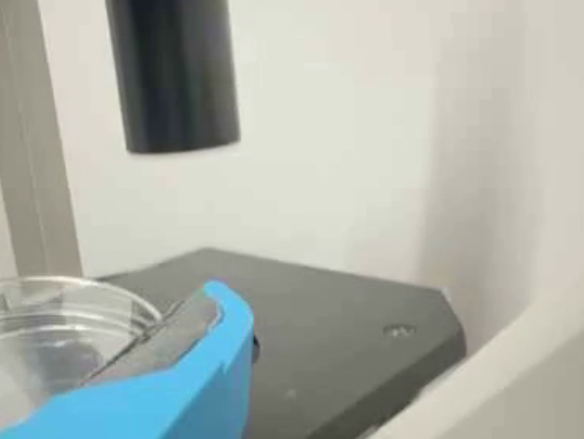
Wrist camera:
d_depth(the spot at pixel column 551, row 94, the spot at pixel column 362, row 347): 6 inches
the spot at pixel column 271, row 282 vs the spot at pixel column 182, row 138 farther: The spot at pixel column 271, row 282
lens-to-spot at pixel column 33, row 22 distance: 14 inches
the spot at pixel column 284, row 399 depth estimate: 9 inches
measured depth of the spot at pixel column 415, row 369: 10 inches
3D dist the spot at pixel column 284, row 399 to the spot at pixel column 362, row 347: 2 inches
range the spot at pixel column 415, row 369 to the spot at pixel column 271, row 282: 4 inches
